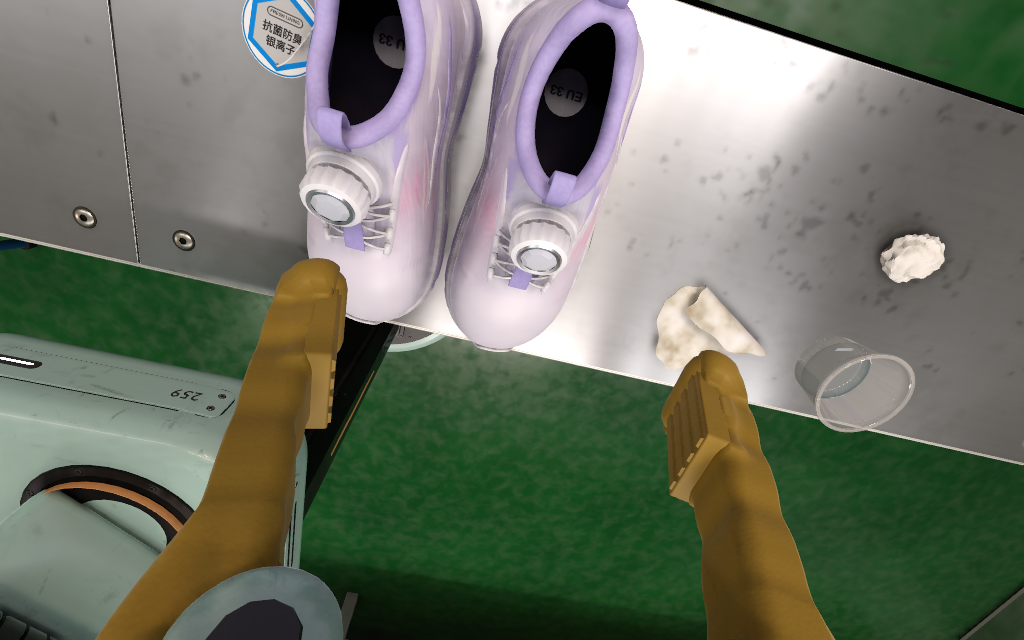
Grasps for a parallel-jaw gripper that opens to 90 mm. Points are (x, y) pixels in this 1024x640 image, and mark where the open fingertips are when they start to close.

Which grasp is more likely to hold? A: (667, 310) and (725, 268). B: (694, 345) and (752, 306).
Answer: B

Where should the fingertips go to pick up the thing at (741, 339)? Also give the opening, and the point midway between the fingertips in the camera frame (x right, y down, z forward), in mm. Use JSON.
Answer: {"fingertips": [[699, 343], [747, 308]], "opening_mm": 44, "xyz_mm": [165, 5, 344]}

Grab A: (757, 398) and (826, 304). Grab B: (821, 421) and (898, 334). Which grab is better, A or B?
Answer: B

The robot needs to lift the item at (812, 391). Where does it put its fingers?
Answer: [[790, 409], [887, 332]]

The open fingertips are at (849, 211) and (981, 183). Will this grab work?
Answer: No

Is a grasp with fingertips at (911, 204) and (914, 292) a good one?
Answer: Yes

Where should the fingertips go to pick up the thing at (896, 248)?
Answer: [[878, 290], [933, 217]]

